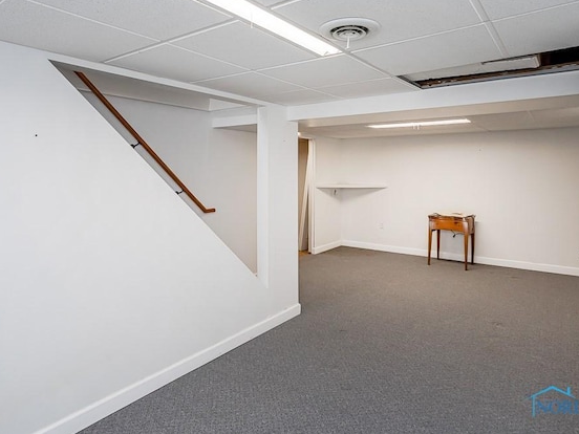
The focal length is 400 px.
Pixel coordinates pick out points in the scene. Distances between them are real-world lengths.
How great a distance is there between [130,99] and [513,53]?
122 inches

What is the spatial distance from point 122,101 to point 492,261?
539 cm

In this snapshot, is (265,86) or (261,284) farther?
(261,284)

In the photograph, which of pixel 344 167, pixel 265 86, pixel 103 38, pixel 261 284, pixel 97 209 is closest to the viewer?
pixel 103 38

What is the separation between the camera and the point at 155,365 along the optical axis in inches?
110

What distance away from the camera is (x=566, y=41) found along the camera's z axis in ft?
6.31

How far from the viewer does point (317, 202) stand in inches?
275

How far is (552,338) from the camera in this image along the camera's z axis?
338 centimetres

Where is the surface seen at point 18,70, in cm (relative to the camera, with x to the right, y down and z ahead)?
(-137, -74, 210)

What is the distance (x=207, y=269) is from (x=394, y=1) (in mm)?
2294

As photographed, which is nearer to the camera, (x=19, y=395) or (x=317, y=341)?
(x=19, y=395)

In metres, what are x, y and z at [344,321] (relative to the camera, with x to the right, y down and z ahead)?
(0.53, 1.01, 3.88)

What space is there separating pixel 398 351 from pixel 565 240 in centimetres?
371

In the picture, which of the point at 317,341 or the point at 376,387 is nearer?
the point at 376,387

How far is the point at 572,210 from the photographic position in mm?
5310

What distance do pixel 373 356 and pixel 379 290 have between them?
1.75m

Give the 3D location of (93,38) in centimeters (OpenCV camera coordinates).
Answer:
(-93, -85, 197)

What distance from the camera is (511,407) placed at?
7.98 feet

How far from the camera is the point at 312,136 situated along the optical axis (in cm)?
670

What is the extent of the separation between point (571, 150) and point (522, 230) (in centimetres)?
124

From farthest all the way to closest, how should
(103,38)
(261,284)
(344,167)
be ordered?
(344,167) > (261,284) > (103,38)

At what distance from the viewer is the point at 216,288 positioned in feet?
10.6

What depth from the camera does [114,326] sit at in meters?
2.54
